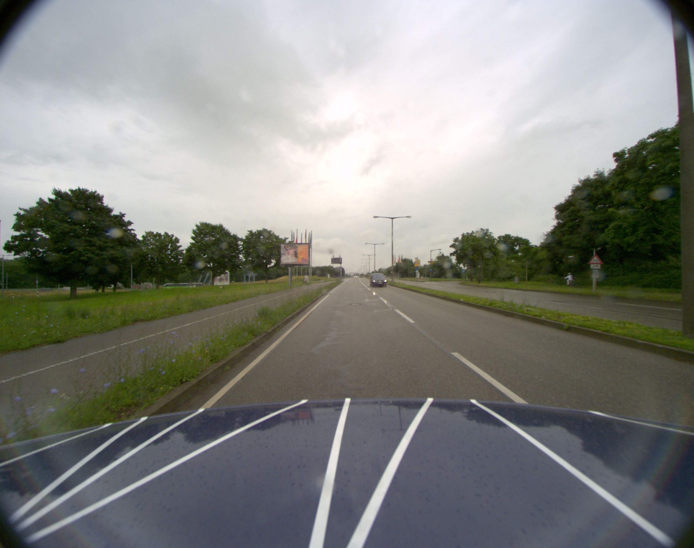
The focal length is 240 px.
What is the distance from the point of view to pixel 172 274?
55.1 m

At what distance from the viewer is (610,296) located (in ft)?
54.6

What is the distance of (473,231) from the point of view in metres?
40.0

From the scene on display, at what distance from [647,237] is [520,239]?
56.0m

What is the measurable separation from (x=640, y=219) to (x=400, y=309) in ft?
65.1

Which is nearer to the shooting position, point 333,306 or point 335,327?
point 335,327

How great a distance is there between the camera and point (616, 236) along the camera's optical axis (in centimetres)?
1826

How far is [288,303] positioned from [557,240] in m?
31.1

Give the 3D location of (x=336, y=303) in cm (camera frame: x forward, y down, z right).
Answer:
(1420, 158, -69)

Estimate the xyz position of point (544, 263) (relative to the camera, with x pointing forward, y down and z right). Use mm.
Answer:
(35856, -1888, 28867)

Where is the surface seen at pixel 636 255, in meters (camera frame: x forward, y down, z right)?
(21.86, -1.92, 25.87)

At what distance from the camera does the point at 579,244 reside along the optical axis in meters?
25.2

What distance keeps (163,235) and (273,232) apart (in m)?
22.0

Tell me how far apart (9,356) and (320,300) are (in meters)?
13.0

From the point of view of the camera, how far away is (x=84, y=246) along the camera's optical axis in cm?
3061

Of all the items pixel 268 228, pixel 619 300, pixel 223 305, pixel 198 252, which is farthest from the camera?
pixel 268 228

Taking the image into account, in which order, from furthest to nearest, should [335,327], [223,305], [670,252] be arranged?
[670,252] → [223,305] → [335,327]

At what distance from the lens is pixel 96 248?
30.7 m

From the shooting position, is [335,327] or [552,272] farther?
[552,272]

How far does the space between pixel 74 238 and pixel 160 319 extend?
35499mm

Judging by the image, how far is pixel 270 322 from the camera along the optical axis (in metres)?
7.42

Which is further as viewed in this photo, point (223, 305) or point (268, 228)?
point (268, 228)

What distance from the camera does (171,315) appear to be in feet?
29.0
